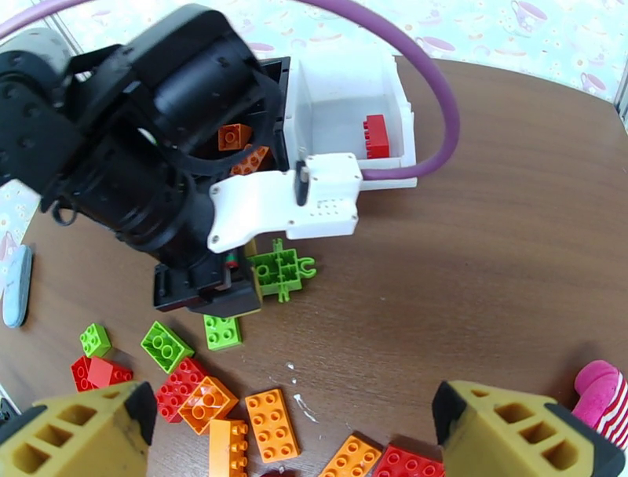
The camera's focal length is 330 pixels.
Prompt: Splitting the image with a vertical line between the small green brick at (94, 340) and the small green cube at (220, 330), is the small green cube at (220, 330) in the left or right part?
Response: Right

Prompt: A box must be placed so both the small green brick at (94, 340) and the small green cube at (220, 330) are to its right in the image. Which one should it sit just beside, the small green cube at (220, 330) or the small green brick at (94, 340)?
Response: The small green brick

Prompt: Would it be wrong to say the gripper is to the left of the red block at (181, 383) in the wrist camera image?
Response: Yes

